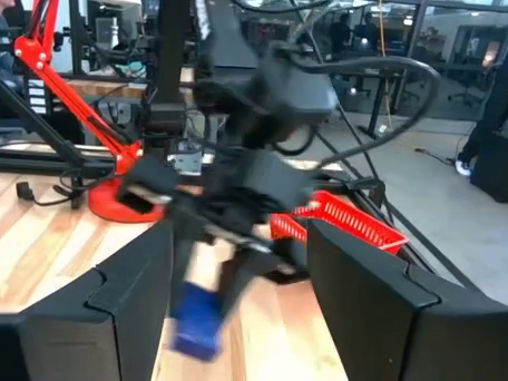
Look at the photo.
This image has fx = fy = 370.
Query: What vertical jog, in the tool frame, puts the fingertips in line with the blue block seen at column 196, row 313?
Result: down 13.0 centimeters
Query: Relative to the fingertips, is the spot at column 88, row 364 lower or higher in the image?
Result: lower
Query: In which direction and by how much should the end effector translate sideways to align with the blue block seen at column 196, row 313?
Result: left 2.2 centimeters
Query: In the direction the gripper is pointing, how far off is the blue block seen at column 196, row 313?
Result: 11.7 centimeters
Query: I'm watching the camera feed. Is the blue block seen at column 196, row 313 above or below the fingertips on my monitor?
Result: below
